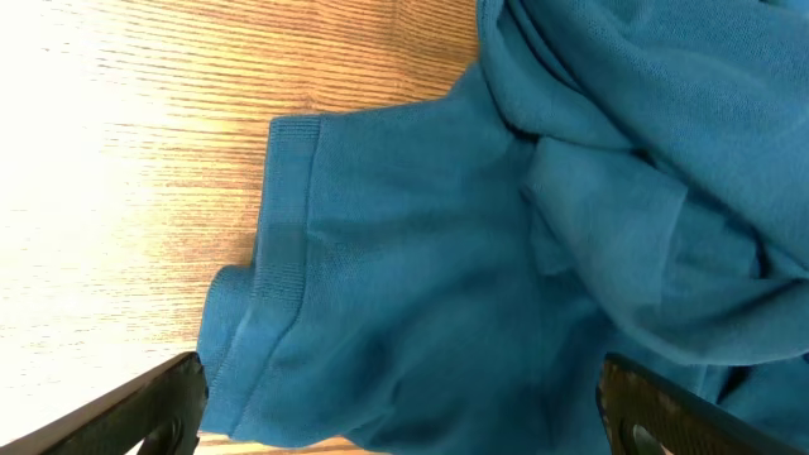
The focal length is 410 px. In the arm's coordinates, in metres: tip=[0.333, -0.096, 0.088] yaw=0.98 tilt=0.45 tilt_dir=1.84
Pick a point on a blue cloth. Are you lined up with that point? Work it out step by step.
Blue cloth: pixel (532, 223)
Spot straight below the gripper: (344, 285)
Error right in the image ≈ 0.096 m
Error up in the image ≈ 0.024 m
Image right, in the arm's axes = (cos(yaw), sin(yaw)) = (cos(0.98), sin(0.98)) = (0.557, 0.830)
Image up, in the arm's axes = (-sin(yaw), cos(yaw)) = (-0.830, 0.557)
Move = error right × image right + error up × image up = 0.096 × (0.557, 0.830) + 0.024 × (-0.830, 0.557) = (0.034, 0.093) m
Goal = tip + move = (0.333, -0.096) + (0.034, 0.093) = (0.367, -0.003) m
Length of the move = √(0.034² + 0.093²) = 0.099 m
Lined up (within 0.02 m)? 0.099 ≥ 0.02, so no
